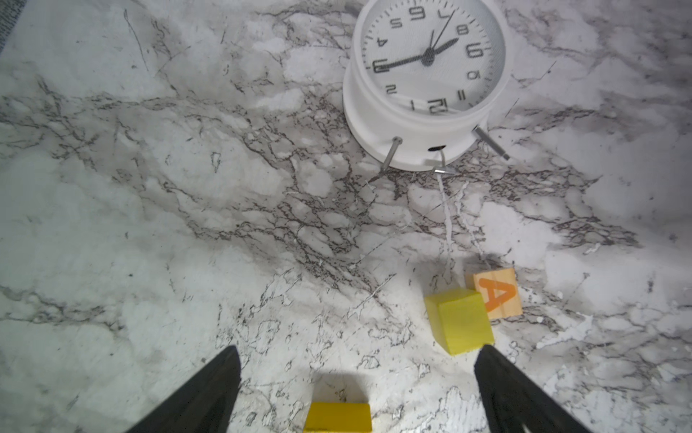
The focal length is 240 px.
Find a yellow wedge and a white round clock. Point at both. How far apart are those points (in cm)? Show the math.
Yellow wedge: pixel (337, 416), depth ≈ 15.5 cm
White round clock: pixel (422, 82), depth ≈ 15.8 cm
Difference across the image ≈ 20.9 cm
Depth difference = 15.8 - 15.5 = 0.3 cm
Straight-line distance = sqrt(difference across the image^2 + depth difference^2) = sqrt(20.9^2 + 0.3^2) = 20.9 cm
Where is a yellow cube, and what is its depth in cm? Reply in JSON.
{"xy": [458, 320], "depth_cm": 15.1}
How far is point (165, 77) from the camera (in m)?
0.204
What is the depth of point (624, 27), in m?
0.215
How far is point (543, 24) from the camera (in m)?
0.214
